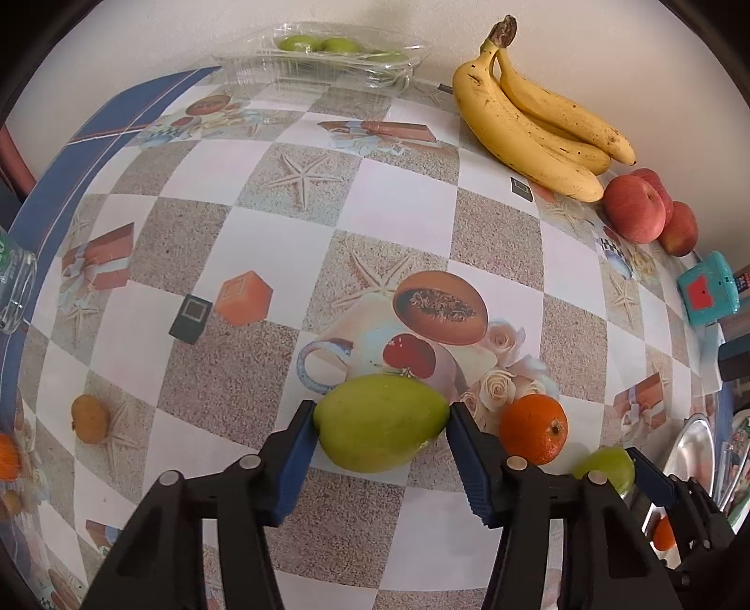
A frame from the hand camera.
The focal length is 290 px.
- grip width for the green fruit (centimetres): 5.2
